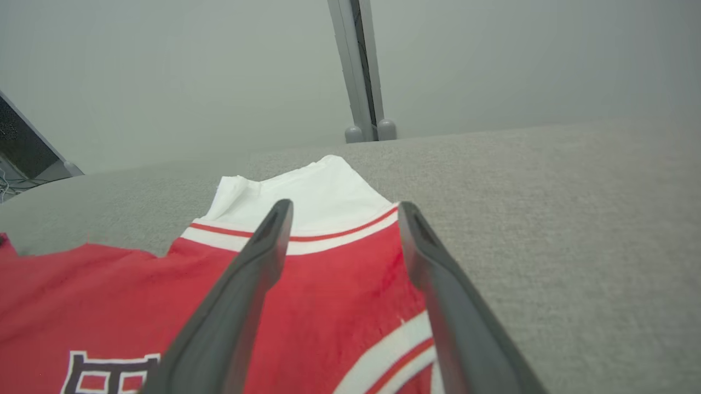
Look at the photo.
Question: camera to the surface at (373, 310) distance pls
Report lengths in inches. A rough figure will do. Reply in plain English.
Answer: The distance between the lens and the surface at (373, 310) is 5 in.

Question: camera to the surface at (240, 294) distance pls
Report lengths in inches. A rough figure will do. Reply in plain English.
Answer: The distance between the lens and the surface at (240, 294) is 3 in.

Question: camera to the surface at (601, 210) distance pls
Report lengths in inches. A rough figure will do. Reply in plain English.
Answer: The distance between the lens and the surface at (601, 210) is 6 in.

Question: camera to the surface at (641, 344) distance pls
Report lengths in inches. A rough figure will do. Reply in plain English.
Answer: The distance between the lens and the surface at (641, 344) is 4 in.

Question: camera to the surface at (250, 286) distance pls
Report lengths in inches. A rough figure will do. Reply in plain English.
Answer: The distance between the lens and the surface at (250, 286) is 3 in.

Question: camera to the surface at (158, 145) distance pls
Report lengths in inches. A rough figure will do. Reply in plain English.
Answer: The distance between the lens and the surface at (158, 145) is 28 in.

